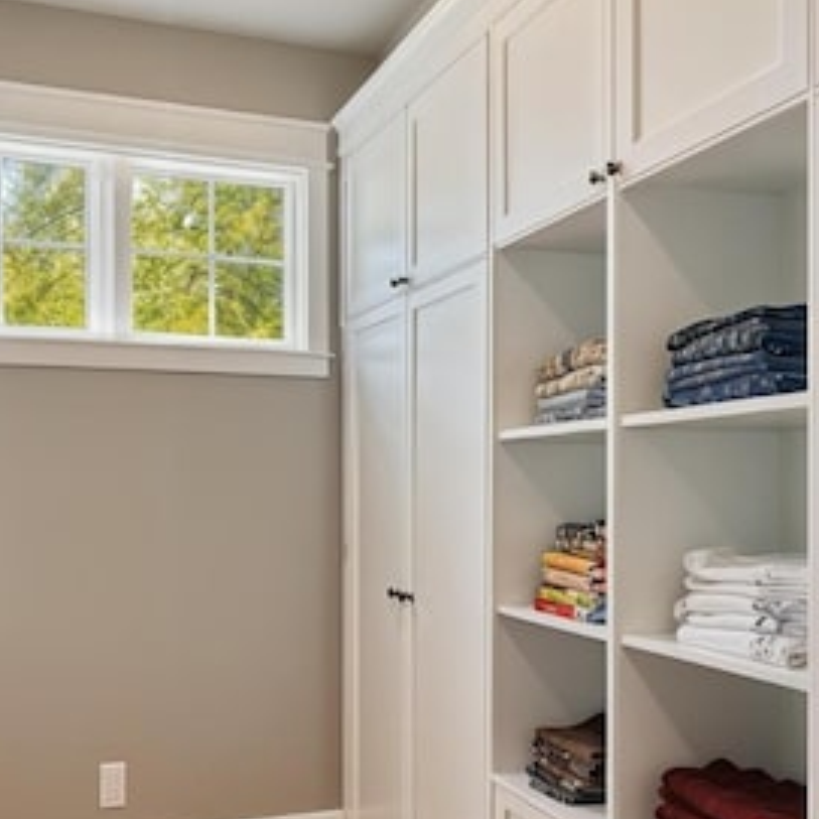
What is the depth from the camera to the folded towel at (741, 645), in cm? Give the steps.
Edges: (675, 636), (807, 655)
Physical size parallel to the image plane ≈ 21.5 cm
Size in pixels = sqrt((807 - 675)^2 + (655 - 636)^2) = 133 px
Focal length ≈ 1010 px
Depth = focal length * physical size / size in pixels = 1010 * 21.5 / 133 = 163.3 cm
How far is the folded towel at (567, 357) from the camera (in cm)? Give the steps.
Edges: (537, 370), (606, 347)
Physical size parallel to the image plane ≈ 15.9 cm
Size in pixels = sqrt((606 - 537)^2 + (370 - 347)^2) = 73 px
Depth = focal length * physical size / size in pixels = 1010 * 15.9 / 73 = 220.0 cm
